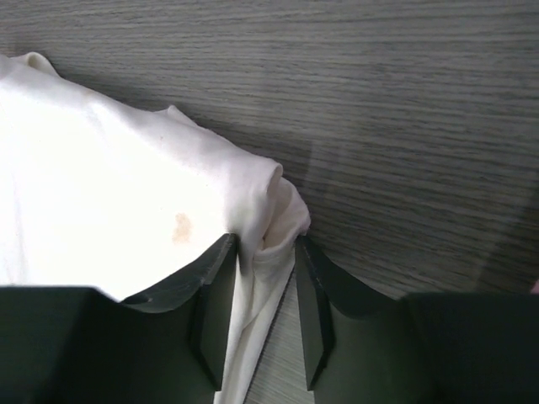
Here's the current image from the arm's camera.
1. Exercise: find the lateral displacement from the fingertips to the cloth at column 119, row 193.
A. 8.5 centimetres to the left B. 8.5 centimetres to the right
A
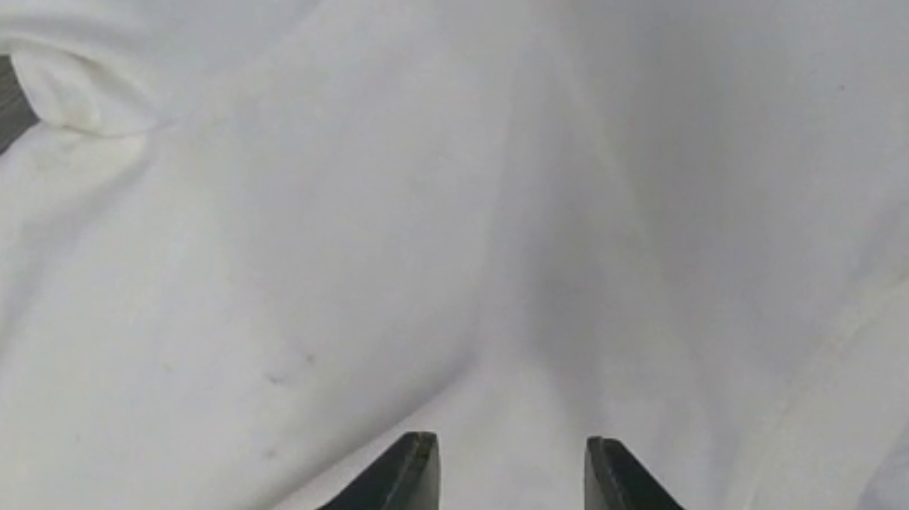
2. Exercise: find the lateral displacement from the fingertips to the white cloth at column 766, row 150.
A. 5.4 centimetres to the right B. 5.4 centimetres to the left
A
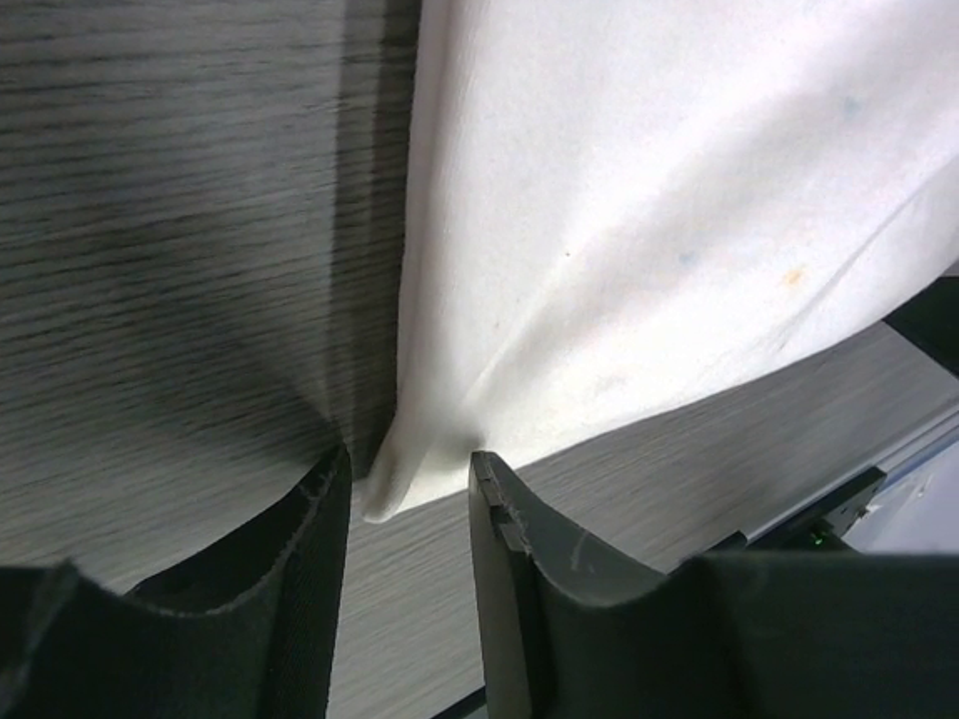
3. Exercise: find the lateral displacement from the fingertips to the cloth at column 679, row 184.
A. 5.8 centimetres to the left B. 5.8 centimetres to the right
B
